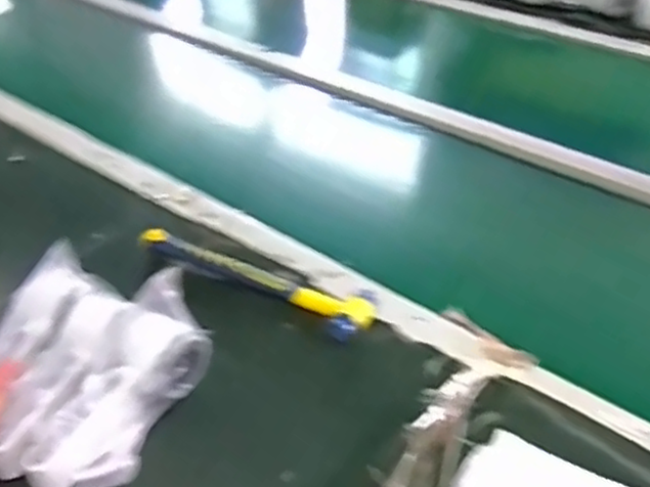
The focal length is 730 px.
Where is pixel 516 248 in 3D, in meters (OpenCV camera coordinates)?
(0.370, 0.009, 1.494)

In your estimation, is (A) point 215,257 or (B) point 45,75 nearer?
(A) point 215,257

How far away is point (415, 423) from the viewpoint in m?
0.591

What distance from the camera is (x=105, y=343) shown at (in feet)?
1.913

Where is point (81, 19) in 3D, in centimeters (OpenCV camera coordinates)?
(-65.2, -59.3, 188.8)

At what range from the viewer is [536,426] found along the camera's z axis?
1.892 feet

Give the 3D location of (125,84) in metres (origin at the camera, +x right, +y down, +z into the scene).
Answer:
(-0.596, -0.470, 2.115)

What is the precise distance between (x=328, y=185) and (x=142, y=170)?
3.011 ft

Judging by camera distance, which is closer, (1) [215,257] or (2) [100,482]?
(2) [100,482]

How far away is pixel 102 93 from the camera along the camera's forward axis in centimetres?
209.2

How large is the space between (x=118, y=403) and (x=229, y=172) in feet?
3.994

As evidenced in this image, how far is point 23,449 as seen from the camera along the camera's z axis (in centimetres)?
52.2

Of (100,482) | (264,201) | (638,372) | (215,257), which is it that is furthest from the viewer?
(264,201)

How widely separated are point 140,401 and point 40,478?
0.092m

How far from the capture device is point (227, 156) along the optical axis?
172.1cm

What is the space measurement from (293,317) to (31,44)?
150.9cm

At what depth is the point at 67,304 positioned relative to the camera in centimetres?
61.2

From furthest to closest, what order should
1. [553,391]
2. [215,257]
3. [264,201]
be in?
[264,201] > [215,257] > [553,391]

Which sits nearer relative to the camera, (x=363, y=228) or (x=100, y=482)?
(x=100, y=482)

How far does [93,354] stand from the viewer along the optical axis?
1.912 ft

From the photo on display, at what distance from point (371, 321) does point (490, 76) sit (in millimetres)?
1489

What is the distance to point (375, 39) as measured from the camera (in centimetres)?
147.0

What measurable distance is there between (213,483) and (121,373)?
172 mm
